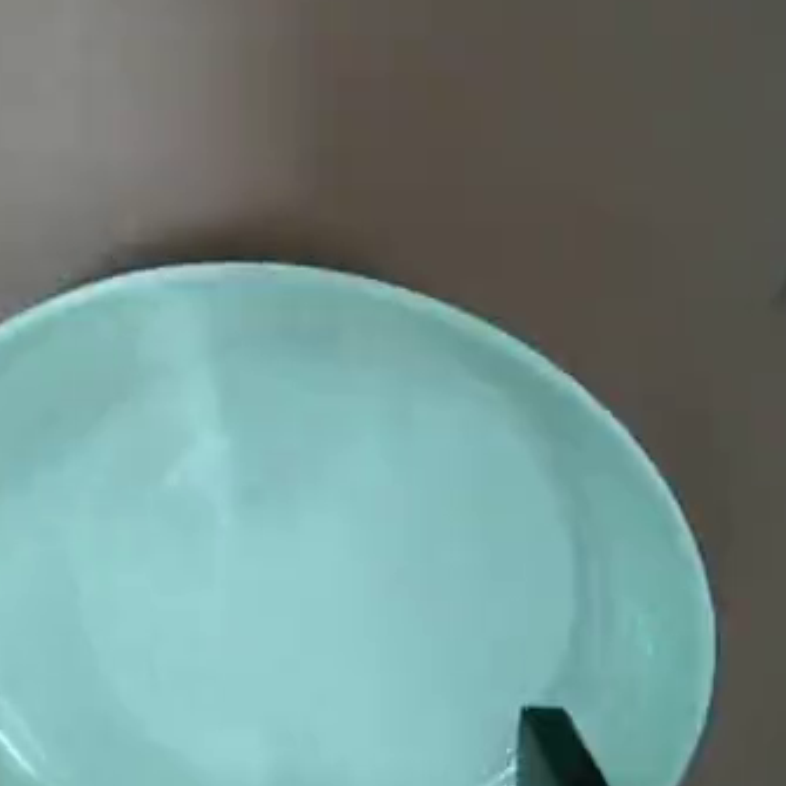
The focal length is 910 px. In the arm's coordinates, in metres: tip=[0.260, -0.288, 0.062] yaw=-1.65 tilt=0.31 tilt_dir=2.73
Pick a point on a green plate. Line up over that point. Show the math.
Green plate: pixel (282, 599)
Spot straight below the gripper: (302, 524)
Offset right in the picture ~ -0.005 m
Offset up in the picture ~ -0.021 m
Picture right, in the arm's axes = (cos(yaw), sin(yaw)) = (cos(-1.65), sin(-1.65)) = (-0.079, -0.997)
Picture up, in the arm's axes = (-sin(yaw), cos(yaw)) = (0.997, -0.079)
Move = offset right * picture right + offset up * picture up = -0.005 * (-0.079, -0.997) + (-0.021) * (0.997, -0.079) = (-0.021, 0.007) m
Goal = tip + move = (0.260, -0.288) + (-0.021, 0.007) = (0.239, -0.281) m
Length of the move = sqrt((-0.021)**2 + 0.007**2) = 0.022 m
Lined up before moving (within 0.02 m)? 0.022 >= 0.02, so no
